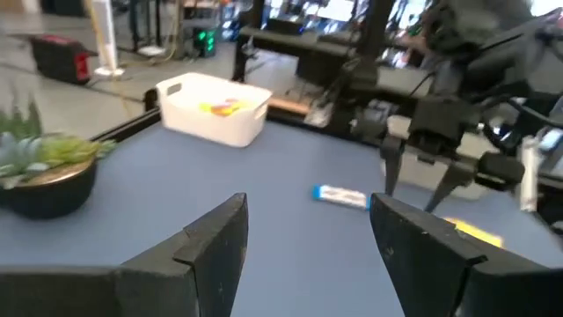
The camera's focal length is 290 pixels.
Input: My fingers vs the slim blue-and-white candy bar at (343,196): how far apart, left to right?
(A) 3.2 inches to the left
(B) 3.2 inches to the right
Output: B
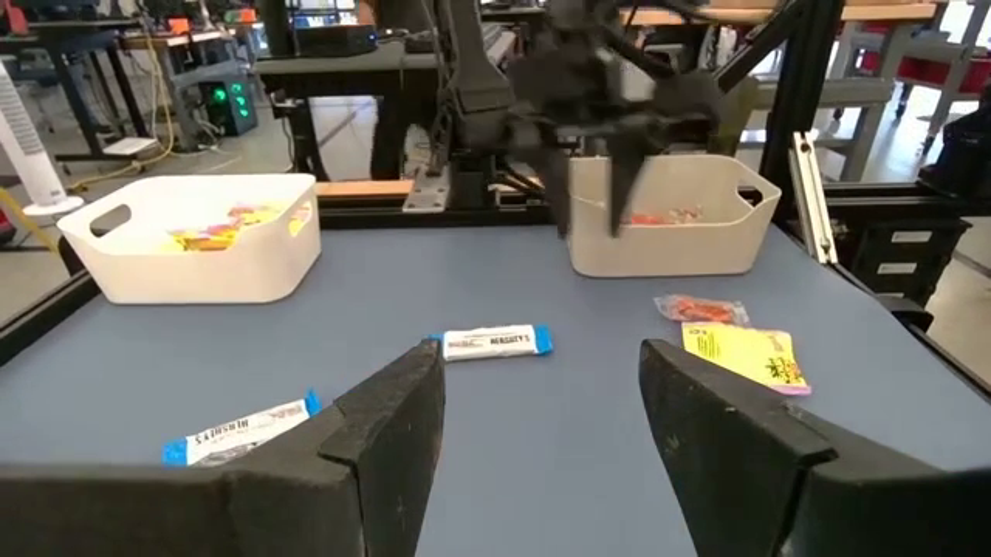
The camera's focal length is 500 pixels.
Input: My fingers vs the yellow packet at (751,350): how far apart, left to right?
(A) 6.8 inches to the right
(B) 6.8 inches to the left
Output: A
